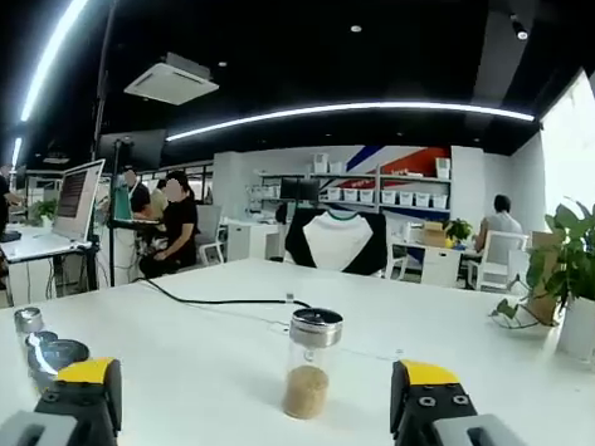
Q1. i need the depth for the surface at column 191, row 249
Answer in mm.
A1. 1987

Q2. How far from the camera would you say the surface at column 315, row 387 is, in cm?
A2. 24.6

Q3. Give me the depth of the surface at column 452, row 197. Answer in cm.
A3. 419.4

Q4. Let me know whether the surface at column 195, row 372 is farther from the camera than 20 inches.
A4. no

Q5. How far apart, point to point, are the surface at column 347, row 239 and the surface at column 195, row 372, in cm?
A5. 94.5

